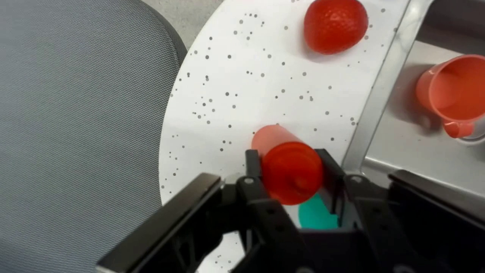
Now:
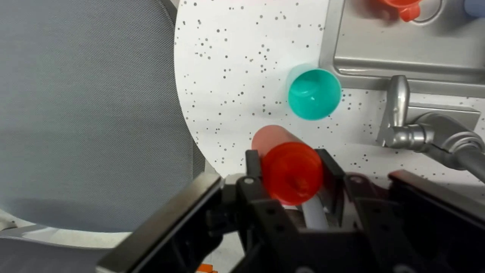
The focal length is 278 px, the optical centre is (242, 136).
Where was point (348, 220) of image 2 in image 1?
on the gripper
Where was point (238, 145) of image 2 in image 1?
hidden
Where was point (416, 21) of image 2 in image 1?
[462, 138]
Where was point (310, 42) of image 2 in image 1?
[336, 135]
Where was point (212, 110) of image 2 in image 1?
hidden
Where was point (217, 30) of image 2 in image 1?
[226, 93]
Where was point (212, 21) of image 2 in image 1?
[223, 81]
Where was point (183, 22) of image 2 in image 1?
[187, 74]
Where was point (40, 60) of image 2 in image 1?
[19, 72]
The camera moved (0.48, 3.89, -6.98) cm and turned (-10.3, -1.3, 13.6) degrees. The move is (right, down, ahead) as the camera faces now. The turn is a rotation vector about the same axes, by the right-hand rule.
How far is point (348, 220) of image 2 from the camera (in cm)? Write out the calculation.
Same point in image 1: it moves with the camera, so can't triangulate
Depth by eye: about 11.8 cm
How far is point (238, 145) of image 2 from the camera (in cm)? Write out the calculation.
Same point in image 1: hidden, so can't triangulate
Depth by eye: about 35.3 cm
